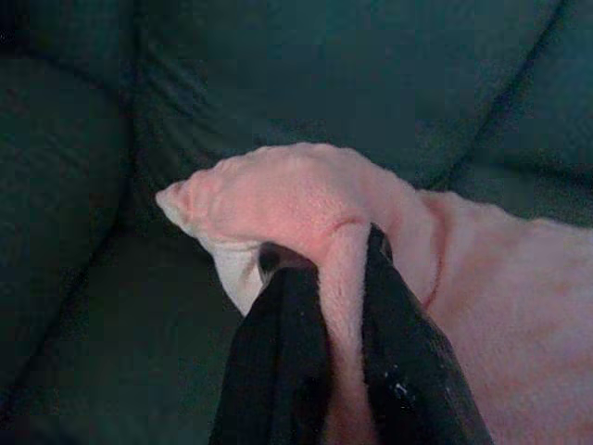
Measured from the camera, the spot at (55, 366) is 352 mm away.
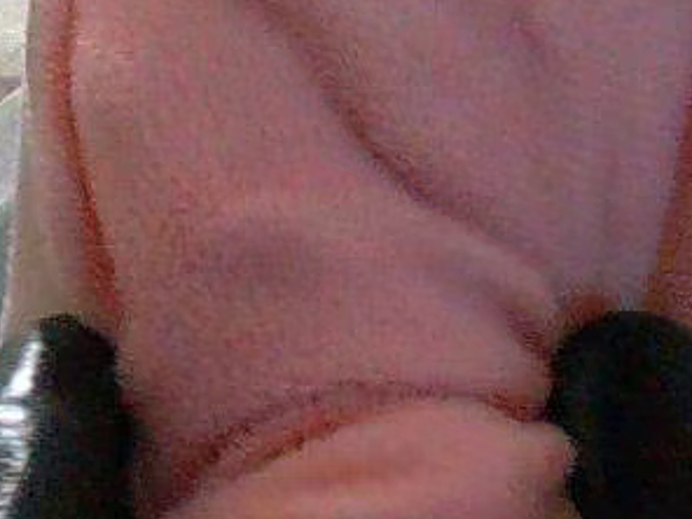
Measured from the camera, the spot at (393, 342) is 76 mm away.
